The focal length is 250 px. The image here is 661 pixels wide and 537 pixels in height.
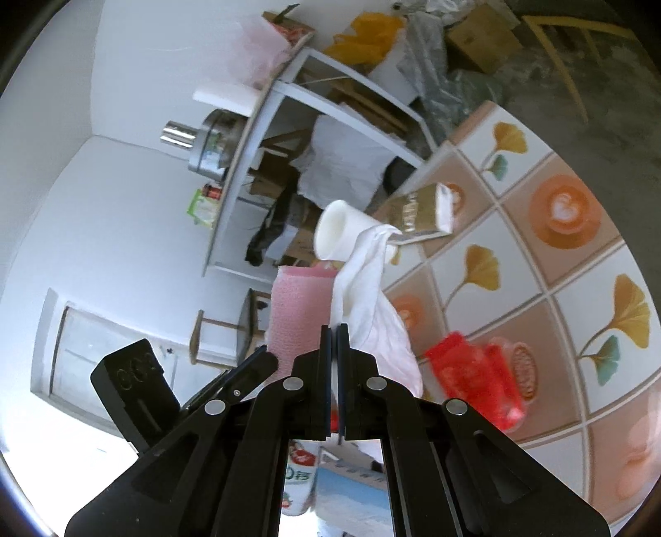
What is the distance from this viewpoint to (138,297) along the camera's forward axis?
1511 mm

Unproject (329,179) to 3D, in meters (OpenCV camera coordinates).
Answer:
(-0.047, -0.490, 1.270)

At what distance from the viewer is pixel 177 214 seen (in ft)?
6.181

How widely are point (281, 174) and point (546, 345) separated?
191.3 centimetres

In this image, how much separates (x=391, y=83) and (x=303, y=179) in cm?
69.5

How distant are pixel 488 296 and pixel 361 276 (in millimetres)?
115

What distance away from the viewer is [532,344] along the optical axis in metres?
0.137

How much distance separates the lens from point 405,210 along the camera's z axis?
0.873 feet

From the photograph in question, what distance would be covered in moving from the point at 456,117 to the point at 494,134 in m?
0.697

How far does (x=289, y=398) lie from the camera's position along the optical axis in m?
0.073

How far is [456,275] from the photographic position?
22.0 cm

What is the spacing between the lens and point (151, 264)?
1638 mm

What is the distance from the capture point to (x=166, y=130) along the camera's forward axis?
0.714 m

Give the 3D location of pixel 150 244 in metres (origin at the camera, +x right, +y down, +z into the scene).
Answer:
(-1.550, -0.234, 1.674)

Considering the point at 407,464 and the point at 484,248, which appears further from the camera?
the point at 484,248

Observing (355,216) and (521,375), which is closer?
(521,375)

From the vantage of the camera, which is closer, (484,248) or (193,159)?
(484,248)

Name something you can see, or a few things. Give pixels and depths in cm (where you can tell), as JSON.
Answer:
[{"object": "white plastic bag", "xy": [364, 298], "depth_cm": 15.0}, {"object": "pink sheet", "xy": [300, 314]}, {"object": "red wrapper", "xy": [475, 372], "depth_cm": 14.3}]
